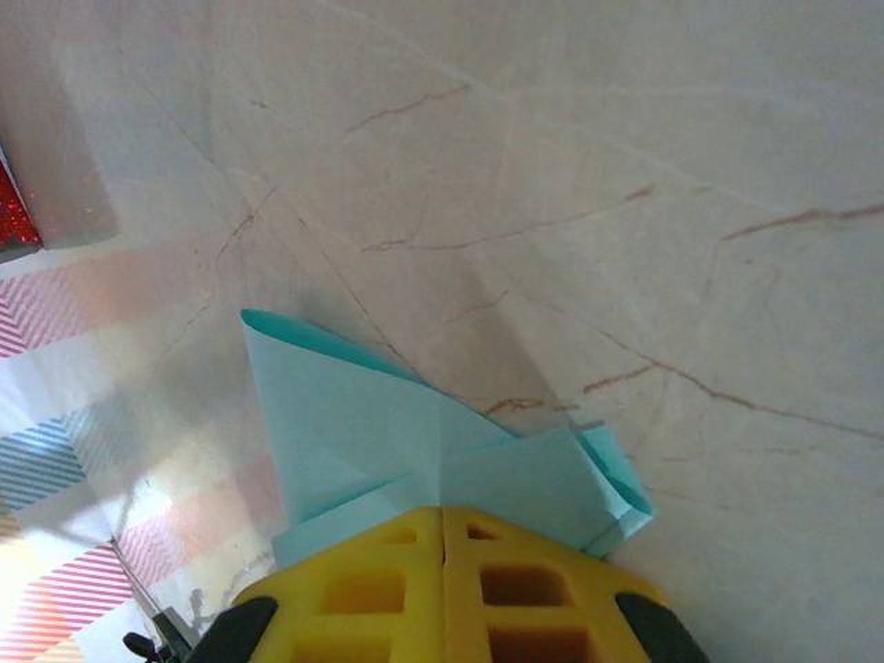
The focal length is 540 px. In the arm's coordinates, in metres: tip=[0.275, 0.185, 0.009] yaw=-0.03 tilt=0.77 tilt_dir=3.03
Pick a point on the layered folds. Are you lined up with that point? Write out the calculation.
Layered folds: pixel (372, 428)
Going straight down, the gripper lands at: (454, 530)
Error right in the image: about -0.016 m
Error up in the image: about 0.016 m
Image right, in the arm's axes = (cos(yaw), sin(yaw)) = (cos(-0.03), sin(-0.03)) = (1.000, -0.030)
Image up, in the arm's axes = (-sin(yaw), cos(yaw)) = (0.030, 1.000)
Move = error right * image right + error up * image up = -0.016 * (1.000, -0.030) + 0.016 * (0.030, 1.000) = (-0.016, 0.016) m
Target = tip + move = (0.275, 0.185) + (-0.016, 0.016) = (0.259, 0.201) m
Distance to move = sqrt((-0.016)^2 + 0.016^2) = 0.023 m
Lined up (within 0.02 m)? 0.023 >= 0.02, so no
